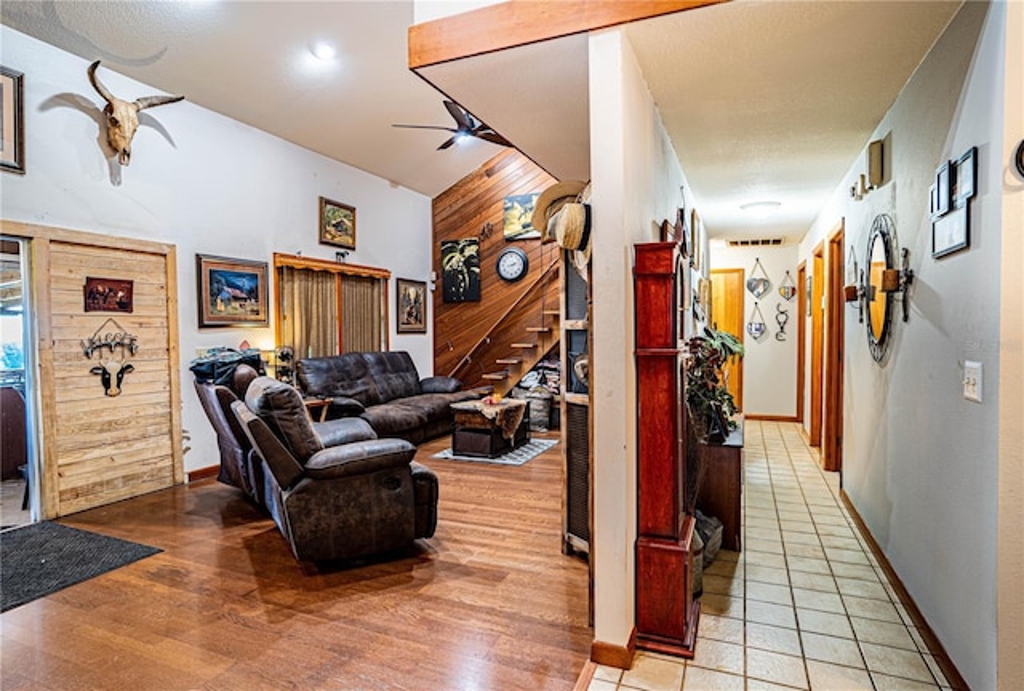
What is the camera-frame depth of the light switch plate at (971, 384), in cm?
179.7
